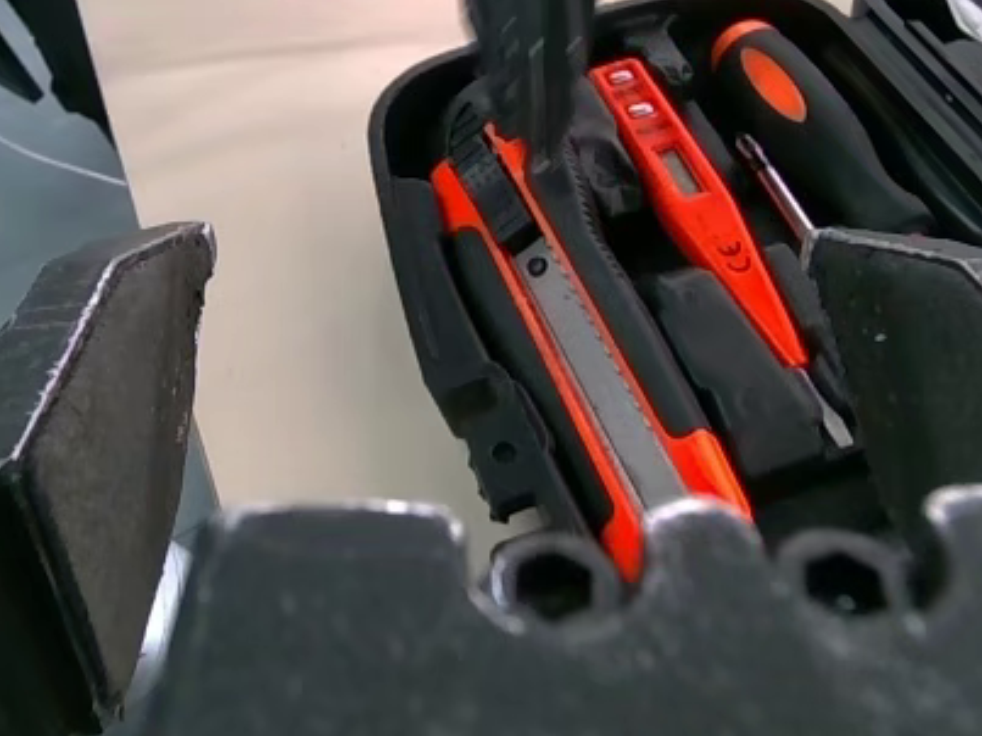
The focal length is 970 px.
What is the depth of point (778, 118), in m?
0.255
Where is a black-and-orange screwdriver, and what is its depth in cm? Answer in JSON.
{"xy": [778, 110], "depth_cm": 25.6}
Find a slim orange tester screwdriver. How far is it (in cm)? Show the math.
Location: (659, 149)
Endpoints: (670, 238), (732, 200)
Apparent span = sqrt((732 - 670)^2 + (238 - 200)^2) = 73 px
Real span ≈ 1.8 cm
Depth = focal length * real span / apparent span = 970 * 1.8 / 73 = 23.9 cm
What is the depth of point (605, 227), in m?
0.250
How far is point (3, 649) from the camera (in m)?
0.061
